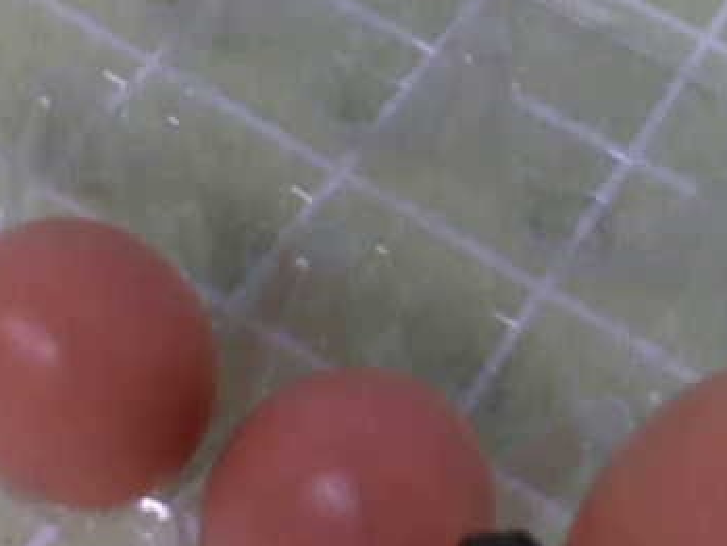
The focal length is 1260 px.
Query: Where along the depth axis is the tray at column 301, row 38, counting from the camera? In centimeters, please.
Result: Approximately 29.0 cm
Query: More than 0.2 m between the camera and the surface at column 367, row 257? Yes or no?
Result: Yes
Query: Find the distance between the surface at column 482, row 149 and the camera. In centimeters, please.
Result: Approximately 28.3 cm
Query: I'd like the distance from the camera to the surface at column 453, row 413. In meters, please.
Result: Approximately 0.199 m
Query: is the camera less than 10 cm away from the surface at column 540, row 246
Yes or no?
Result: No
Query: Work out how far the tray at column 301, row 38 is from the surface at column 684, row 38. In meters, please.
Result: Approximately 0.092 m
